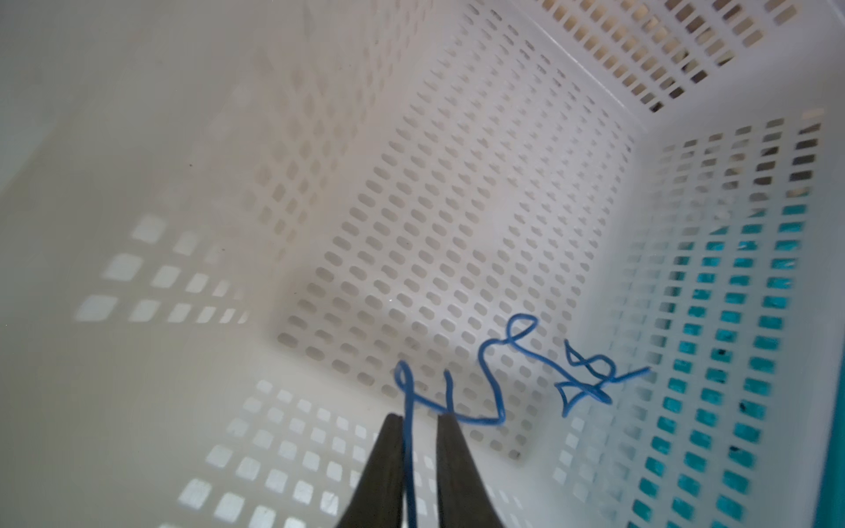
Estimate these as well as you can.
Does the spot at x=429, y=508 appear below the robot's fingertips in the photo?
yes
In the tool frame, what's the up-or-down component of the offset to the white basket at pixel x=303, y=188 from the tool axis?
up by 5.2 centimetres
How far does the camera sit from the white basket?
~15.1 centimetres
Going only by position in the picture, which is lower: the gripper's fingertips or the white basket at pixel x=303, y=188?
the gripper's fingertips
